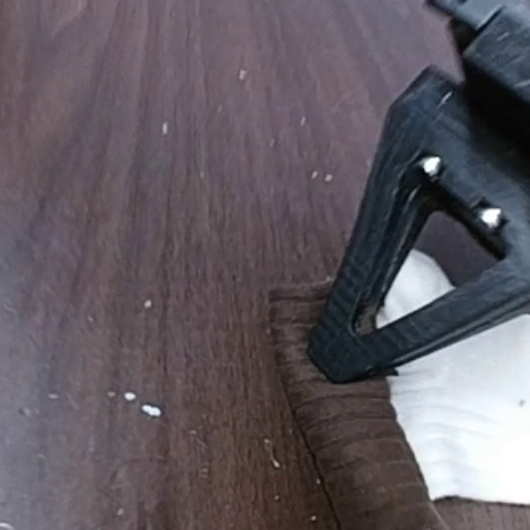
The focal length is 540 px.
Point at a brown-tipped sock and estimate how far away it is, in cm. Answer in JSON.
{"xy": [375, 484], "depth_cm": 14.1}
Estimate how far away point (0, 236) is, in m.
0.15
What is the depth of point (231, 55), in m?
0.22
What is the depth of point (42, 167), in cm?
16.9
